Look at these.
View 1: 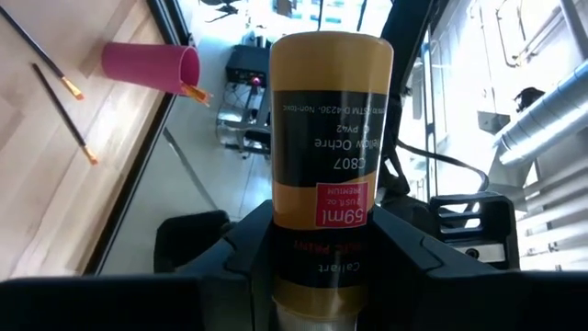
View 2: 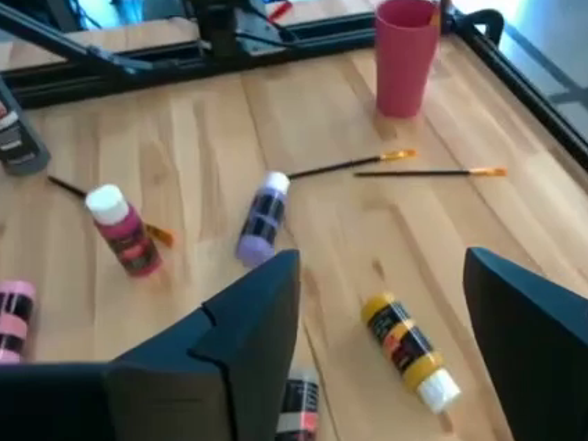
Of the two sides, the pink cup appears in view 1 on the left.
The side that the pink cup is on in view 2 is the right.
